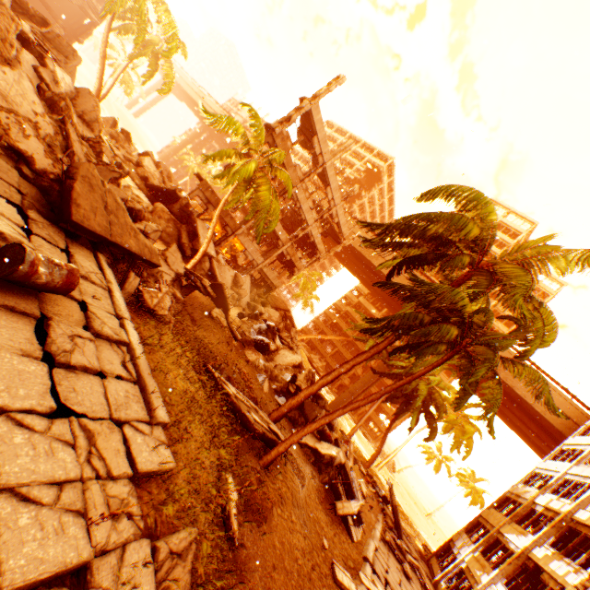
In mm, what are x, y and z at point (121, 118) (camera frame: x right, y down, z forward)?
(-40388, -41030, 68562)

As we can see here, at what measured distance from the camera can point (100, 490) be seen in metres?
3.43

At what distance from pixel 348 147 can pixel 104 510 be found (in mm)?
25923

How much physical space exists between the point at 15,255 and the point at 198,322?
403 inches

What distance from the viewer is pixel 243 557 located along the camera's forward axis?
6.32 meters

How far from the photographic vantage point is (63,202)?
6.77 meters

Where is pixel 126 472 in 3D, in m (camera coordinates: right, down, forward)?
(-2.26, 2.38, 3.96)

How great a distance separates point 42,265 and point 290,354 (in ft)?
55.4

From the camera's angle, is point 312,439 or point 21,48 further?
point 312,439

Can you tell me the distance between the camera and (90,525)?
311 cm

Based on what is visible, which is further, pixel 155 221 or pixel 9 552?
pixel 155 221

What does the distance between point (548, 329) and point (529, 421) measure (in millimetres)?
28850

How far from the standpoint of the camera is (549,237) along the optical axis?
10.4 m

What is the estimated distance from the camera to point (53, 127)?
8602 millimetres

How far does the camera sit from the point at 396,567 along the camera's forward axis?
14.9 meters

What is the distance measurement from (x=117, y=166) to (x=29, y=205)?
12.9 m

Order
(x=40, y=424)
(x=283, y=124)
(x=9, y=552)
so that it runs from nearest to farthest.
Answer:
(x=9, y=552)
(x=40, y=424)
(x=283, y=124)

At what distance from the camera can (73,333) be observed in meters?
4.68

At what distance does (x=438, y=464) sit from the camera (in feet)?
178

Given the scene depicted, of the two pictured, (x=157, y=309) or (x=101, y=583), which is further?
(x=157, y=309)

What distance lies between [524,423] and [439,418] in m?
15.3

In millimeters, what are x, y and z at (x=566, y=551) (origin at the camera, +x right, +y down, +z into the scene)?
(12791, 12096, 13898)

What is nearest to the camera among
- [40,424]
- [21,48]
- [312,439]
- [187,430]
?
[40,424]
